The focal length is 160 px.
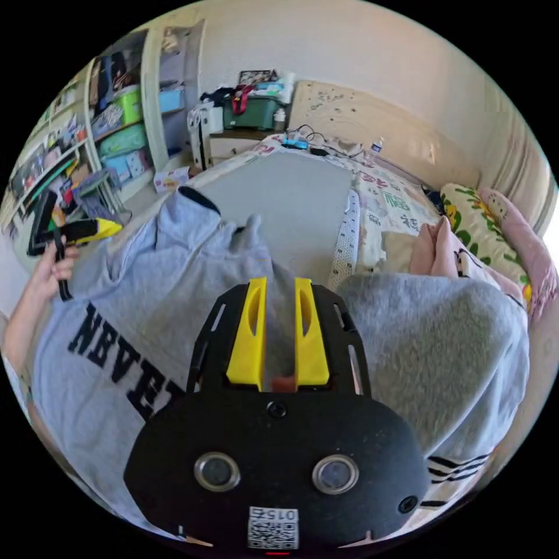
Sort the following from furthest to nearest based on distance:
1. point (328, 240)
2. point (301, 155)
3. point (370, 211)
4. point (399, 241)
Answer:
point (301, 155) > point (370, 211) > point (328, 240) > point (399, 241)

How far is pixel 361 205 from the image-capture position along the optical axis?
682 millimetres

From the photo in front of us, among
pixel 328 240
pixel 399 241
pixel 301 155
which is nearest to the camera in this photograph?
pixel 399 241

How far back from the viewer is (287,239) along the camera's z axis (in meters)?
0.46

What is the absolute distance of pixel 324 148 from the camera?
1.17m

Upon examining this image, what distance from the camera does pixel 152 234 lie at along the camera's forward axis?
0.35 m

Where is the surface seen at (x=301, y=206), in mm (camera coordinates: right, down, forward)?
(74, -288, 576)

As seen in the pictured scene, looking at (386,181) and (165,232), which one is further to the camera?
(386,181)

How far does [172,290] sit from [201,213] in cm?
20.0

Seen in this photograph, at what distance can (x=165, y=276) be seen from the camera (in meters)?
0.33

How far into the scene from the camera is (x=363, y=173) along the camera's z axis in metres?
1.01

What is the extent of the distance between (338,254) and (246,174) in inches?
24.82

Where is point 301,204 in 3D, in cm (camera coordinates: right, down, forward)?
(7.2, -29.9, 58.3)

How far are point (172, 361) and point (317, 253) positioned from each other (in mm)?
425

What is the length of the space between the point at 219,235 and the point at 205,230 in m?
0.04

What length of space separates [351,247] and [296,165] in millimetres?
745

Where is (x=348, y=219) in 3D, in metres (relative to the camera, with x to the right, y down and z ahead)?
(0.255, -0.244, 0.575)

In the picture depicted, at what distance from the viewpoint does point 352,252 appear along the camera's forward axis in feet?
1.55

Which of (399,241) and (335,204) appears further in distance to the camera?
(335,204)

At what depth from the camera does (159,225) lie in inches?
13.39

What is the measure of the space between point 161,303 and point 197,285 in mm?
91

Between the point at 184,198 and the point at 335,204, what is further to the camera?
the point at 335,204

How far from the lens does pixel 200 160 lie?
1.69 m
